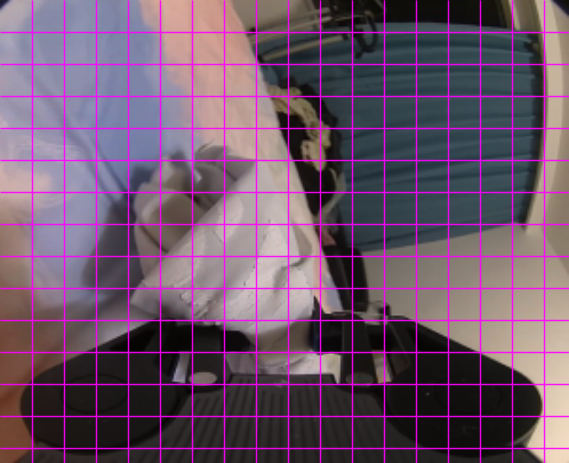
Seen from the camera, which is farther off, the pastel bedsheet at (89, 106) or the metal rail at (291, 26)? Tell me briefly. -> Farther: the metal rail
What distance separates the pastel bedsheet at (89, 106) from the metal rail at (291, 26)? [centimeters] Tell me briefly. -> Roughly 114.1 cm.
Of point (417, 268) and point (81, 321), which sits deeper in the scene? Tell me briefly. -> Point (417, 268) sits farther back.
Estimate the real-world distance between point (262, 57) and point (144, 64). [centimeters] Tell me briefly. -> Best guess: 106.5 cm.
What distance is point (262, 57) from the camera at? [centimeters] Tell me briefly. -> It's 101.4 cm away.
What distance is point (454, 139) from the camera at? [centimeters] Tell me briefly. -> Depth: 140.6 cm.
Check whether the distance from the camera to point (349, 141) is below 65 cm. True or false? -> false
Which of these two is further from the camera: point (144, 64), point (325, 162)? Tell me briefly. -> Point (325, 162) is deeper.
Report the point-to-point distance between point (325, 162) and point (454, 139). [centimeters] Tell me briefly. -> ~97.1 cm
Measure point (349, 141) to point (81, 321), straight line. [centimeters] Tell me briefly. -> My estimate is 169.9 cm.
